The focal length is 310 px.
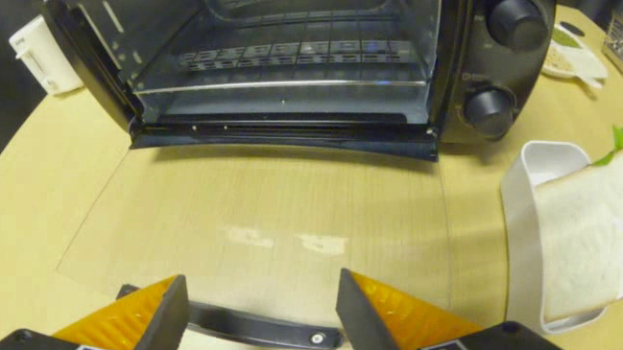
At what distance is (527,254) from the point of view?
0.504 ft

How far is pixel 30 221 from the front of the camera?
25.4 cm

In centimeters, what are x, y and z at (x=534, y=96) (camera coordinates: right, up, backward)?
(24.3, 8.9, -26.5)

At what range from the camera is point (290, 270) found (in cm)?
21.0

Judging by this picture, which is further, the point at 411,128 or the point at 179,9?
the point at 179,9

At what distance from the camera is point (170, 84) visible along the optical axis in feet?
0.921

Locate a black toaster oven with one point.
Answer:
[319,41]

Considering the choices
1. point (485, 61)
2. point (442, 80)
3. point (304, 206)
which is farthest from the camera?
point (304, 206)

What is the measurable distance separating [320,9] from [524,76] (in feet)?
0.909

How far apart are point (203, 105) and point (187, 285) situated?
18.2 centimetres

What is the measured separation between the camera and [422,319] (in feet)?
0.328

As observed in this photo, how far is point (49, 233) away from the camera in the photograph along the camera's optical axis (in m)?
0.243

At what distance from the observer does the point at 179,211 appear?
244 millimetres

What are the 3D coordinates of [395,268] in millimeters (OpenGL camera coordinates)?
(59, -74, -202)

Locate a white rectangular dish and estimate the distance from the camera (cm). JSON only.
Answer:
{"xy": [527, 221], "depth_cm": 16.1}

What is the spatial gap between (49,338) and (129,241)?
192 millimetres

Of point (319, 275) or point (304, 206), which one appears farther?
point (304, 206)

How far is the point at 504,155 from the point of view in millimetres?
234

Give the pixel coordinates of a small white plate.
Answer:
(575, 61)

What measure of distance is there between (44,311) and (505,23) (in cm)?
43.8
